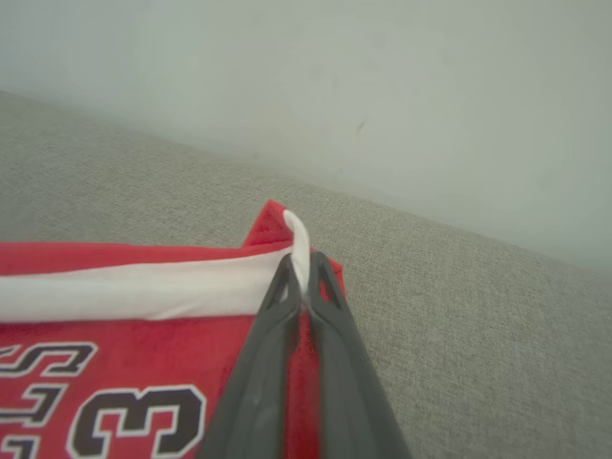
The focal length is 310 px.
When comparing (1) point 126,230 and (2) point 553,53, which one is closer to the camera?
(1) point 126,230

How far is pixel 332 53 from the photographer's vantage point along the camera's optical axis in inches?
11.59

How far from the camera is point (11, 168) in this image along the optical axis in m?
0.188

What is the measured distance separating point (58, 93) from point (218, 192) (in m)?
0.415

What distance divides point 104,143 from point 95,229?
106mm

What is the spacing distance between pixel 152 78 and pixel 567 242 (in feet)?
1.595

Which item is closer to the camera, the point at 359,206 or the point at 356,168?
the point at 359,206

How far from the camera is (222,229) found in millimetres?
161

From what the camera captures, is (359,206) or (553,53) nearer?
(359,206)

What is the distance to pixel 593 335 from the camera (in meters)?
0.123

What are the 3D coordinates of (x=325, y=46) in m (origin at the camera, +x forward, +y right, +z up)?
(0.293, 0.018, 0.166)

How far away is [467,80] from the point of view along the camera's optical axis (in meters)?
0.266

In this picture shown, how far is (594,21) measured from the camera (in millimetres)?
216

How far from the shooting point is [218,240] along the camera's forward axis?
6.06 inches

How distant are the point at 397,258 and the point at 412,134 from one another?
194mm

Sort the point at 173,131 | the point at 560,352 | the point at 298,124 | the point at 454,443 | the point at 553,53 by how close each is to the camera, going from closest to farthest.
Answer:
the point at 454,443, the point at 560,352, the point at 553,53, the point at 298,124, the point at 173,131

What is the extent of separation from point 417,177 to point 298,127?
0.450 feet

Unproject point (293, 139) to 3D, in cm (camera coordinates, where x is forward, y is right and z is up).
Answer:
(35.4, -1.3, 9.9)

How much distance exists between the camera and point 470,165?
0.300m

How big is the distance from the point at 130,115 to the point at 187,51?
13.1 cm

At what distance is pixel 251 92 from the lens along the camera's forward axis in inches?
13.51

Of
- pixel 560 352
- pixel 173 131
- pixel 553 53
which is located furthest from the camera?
pixel 173 131

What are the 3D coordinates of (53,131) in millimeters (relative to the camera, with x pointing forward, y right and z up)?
(236, -186, 72)
